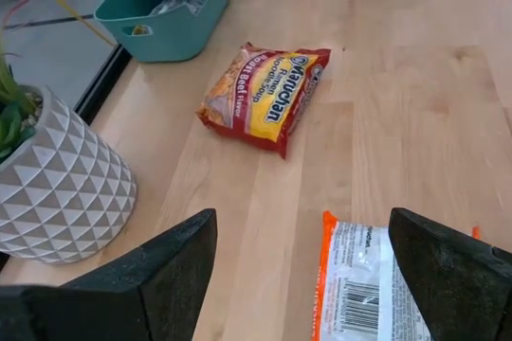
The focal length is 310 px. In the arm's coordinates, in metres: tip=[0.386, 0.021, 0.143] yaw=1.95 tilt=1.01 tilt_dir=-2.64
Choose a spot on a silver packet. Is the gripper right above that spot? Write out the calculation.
Silver packet: pixel (366, 285)
Spot straight below the gripper: (329, 308)
Error right in the picture ≈ 0.025 m
Error up in the picture ≈ 0.012 m
Picture right, in the arm's axes = (cos(yaw), sin(yaw)) = (cos(1.95), sin(1.95)) = (-0.370, 0.929)
Picture up, in the arm's axes = (-sin(yaw), cos(yaw)) = (-0.929, -0.370)
Move = error right × picture right + error up × picture up = 0.025 × (-0.370, 0.929) + 0.012 × (-0.929, -0.370) = (-0.020, 0.019) m
Target = tip + move = (0.386, 0.021) + (-0.020, 0.019) = (0.366, 0.040) m
Length of the move = √((-0.020)² + 0.019²) = 0.028 m
Lined up (within 0.02 m)? 0.028 ≥ 0.02, so no
